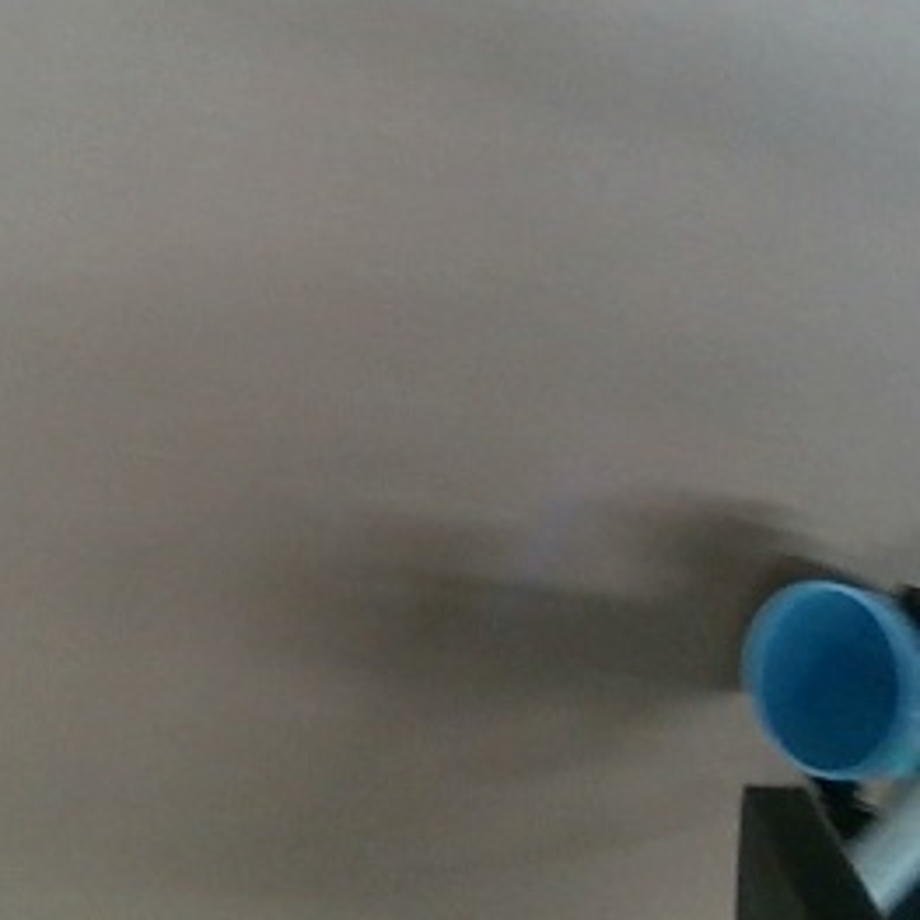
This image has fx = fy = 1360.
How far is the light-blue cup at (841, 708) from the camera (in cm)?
52.1
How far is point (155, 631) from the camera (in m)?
0.553
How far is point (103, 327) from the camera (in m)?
0.499
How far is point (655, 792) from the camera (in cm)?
64.8
